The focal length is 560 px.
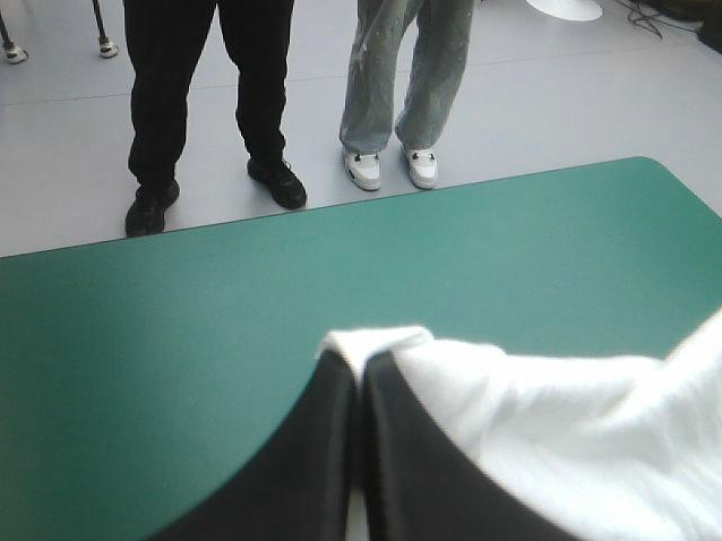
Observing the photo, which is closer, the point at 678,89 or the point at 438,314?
the point at 438,314

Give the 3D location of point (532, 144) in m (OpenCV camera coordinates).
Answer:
(0.592, -0.437, 1.927)

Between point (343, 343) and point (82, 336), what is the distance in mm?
532

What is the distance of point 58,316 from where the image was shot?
0.585m

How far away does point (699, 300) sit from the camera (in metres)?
0.678

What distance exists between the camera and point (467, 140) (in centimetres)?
190.1

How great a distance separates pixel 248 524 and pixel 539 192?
2.609ft

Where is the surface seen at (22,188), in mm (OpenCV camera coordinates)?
(-1011, -246, 1669)

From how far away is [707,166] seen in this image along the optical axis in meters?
1.953

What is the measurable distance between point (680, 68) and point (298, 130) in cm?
173.5

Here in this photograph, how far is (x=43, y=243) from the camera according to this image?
1.535 meters

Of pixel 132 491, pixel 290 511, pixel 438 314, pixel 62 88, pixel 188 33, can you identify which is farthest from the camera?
pixel 62 88

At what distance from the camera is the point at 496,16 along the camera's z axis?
257.0 cm

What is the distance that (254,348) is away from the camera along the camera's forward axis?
0.584 metres

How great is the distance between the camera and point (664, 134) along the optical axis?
206.3 centimetres

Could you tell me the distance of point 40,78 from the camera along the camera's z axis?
2.052 m

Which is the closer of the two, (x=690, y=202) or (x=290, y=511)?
(x=290, y=511)

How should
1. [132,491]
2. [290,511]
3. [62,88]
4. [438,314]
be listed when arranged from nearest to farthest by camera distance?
1. [290,511]
2. [132,491]
3. [438,314]
4. [62,88]

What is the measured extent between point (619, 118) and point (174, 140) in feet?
5.309

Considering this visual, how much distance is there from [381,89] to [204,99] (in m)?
0.820

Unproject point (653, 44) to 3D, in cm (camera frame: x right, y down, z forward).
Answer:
(134.3, -104.1, 256.1)

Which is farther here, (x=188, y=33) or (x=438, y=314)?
(x=188, y=33)

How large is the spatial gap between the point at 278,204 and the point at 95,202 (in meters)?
0.543
